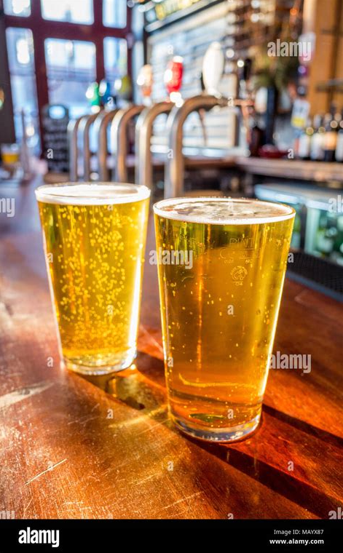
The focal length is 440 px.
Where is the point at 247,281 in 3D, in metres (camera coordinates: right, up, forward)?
(0.09, -0.01, 0.51)

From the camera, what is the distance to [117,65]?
11.6 m

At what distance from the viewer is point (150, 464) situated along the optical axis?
0.50 meters

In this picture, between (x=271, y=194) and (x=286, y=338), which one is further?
(x=271, y=194)

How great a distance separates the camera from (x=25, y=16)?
10.2 m

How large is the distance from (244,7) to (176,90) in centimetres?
506

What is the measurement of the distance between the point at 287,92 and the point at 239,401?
616 cm

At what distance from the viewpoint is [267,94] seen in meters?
5.67

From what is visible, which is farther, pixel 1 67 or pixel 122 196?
pixel 1 67

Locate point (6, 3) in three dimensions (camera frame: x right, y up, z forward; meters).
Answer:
(-3.70, 6.13, 9.94)

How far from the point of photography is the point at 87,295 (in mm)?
685

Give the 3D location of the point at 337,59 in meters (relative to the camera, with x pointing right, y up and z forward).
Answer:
(2.05, 2.69, 5.48)

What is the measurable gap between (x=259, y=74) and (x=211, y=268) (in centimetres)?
594

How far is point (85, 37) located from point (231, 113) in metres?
5.85

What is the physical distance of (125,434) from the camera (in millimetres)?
550

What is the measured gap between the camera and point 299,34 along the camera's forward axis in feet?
18.5

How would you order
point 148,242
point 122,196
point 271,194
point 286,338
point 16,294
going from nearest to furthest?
point 122,196 < point 286,338 < point 16,294 < point 148,242 < point 271,194

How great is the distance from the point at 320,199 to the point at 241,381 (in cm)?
381

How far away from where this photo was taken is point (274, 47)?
5.71 metres

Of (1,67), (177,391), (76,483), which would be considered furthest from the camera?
(1,67)

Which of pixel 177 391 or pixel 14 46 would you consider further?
pixel 14 46

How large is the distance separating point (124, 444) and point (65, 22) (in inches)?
475

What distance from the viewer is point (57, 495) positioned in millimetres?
457
